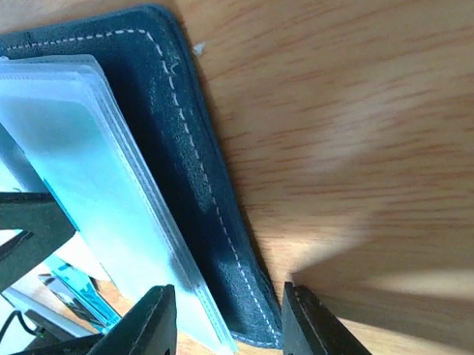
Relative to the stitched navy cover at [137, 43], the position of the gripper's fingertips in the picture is lower.
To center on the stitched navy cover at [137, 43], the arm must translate left.
